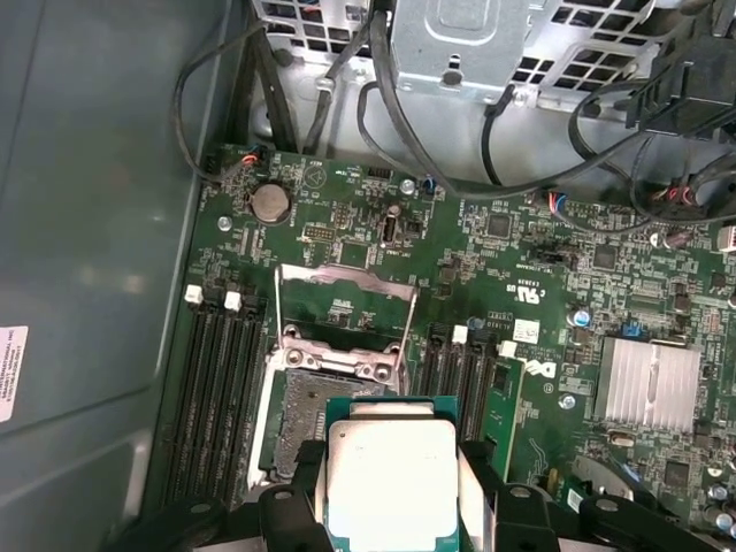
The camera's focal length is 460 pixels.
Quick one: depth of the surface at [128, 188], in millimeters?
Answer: 186 mm
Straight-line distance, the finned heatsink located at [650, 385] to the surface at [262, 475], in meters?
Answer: 0.203 m
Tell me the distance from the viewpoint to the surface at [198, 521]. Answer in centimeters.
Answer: 9.8 cm
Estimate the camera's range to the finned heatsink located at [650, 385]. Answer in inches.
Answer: 9.0 in
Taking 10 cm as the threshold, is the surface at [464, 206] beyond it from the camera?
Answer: yes
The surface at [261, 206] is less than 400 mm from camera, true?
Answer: yes
